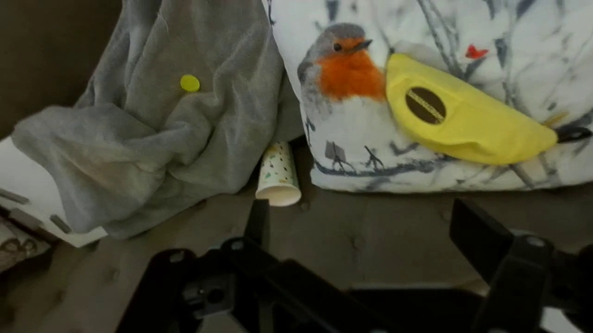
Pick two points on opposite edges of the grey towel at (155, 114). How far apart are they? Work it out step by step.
Real size ≈ 38.1 cm
Edge pixels: (117, 24), (193, 204)
Size in the image = sqrt((193 - 117)^2 + (204 - 24)^2) = 195 px
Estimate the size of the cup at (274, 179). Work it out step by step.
Real size ≈ 12.0 cm
Edge pixels: (267, 148), (281, 206)
Size in the image = sqrt((281 - 267)^2 + (206 - 148)^2) = 60 px
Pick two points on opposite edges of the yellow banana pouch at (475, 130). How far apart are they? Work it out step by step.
Real size ≈ 7.2 cm
Edge pixels: (464, 159), (490, 96)
Size in the image = sqrt((490 - 464)^2 + (159 - 96)^2) = 68 px
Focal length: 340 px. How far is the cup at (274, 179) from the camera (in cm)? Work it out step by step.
Depth = focal length * real size / size in the image = 340 * 12.0 / 60 = 68.0 cm
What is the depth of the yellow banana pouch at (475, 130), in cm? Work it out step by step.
Depth = focal length * real size / size in the image = 340 * 7.2 / 68 = 36.0 cm
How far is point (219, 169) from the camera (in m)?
0.654
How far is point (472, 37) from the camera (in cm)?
35.0
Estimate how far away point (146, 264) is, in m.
0.726
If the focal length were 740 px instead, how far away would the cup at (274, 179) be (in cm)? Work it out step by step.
Depth = focal length * real size / size in the image = 740 * 12.0 / 60 = 148.0 cm
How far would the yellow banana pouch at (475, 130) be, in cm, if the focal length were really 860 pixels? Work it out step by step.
Depth = focal length * real size / size in the image = 860 * 7.2 / 68 = 91.1 cm
